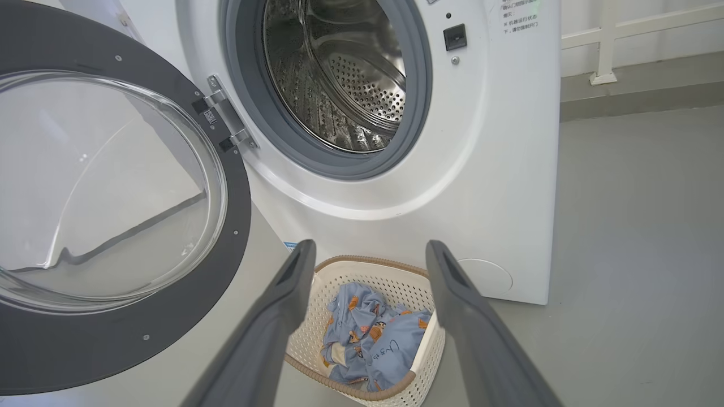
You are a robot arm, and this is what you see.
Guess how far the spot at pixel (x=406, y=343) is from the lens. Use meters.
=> Around 0.381 m.
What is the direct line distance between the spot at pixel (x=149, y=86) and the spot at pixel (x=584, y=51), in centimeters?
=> Around 115.9 cm.
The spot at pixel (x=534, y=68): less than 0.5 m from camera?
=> Yes.
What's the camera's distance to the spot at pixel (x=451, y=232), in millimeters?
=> Around 426 mm.
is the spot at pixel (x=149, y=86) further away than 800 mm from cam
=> No.
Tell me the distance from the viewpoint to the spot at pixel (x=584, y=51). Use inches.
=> Around 33.4 in.
